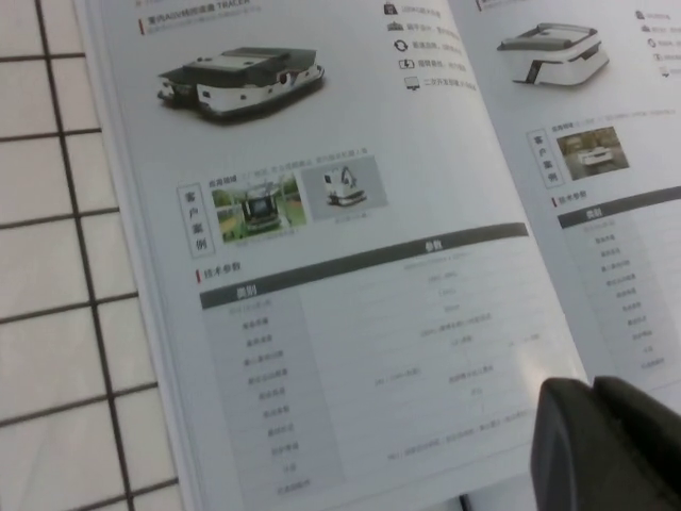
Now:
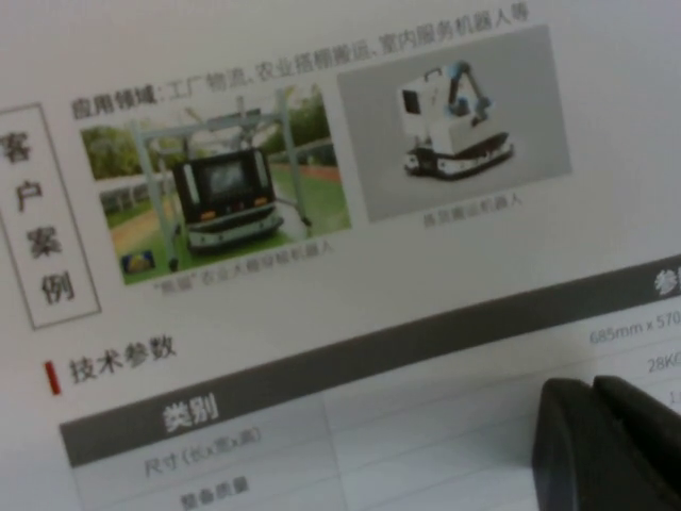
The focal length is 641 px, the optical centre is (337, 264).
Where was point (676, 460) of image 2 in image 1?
on the gripper
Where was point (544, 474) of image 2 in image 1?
on the gripper
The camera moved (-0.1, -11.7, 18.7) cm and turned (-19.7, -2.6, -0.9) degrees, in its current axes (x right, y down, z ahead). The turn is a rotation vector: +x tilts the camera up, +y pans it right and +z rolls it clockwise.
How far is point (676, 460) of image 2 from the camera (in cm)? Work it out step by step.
Same point in image 1: it moves with the camera, so can't triangulate
Depth by eye ≈ 8.4 cm
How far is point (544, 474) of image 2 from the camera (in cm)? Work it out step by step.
Same point in image 1: it moves with the camera, so can't triangulate
Depth by eye ≈ 10.8 cm
